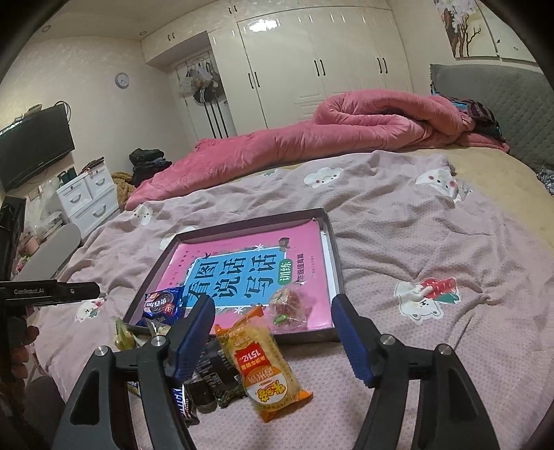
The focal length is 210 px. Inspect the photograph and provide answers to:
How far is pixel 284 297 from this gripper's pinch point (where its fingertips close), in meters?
0.085

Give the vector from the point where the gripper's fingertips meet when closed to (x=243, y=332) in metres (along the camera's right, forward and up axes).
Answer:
(-0.028, 0.039, -0.041)

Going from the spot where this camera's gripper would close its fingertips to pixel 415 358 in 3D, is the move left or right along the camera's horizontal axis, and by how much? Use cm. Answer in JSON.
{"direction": "right", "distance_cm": 5.6}

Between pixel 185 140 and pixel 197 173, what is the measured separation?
9.111 feet

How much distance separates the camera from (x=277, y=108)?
86.40 inches

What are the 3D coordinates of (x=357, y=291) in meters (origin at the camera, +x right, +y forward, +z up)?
(0.098, 0.233, -0.059)

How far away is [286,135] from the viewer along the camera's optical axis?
2.300 ft

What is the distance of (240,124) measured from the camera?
2.353 m

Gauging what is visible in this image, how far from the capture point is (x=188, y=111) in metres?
2.736

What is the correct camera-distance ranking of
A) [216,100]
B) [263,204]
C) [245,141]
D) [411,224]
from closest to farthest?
1. [411,224]
2. [263,204]
3. [245,141]
4. [216,100]

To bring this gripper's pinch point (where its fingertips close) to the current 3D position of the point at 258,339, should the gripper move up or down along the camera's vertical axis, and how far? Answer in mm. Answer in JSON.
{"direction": "down", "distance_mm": 45}

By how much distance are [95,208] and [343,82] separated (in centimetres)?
277.2

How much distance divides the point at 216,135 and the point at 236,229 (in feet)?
10.604

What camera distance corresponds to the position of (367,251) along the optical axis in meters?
0.267

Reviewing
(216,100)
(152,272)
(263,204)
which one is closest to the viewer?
(152,272)

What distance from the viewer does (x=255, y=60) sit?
1811 mm

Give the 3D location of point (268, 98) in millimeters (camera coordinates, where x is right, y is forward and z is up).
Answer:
(-75, 2118, 1719)

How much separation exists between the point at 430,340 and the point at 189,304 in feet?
0.997

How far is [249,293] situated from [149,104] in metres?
3.049

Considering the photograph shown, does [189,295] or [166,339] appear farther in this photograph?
[189,295]

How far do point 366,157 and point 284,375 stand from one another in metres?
0.493

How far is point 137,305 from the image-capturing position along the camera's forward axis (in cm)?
27.2

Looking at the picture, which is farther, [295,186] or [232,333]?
[295,186]

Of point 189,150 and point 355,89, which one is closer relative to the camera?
point 355,89

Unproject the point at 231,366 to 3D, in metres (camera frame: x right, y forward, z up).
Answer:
(-0.040, 0.166, -0.113)

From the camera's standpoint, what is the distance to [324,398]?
0.143 m

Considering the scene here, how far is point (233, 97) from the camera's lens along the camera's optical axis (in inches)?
83.98
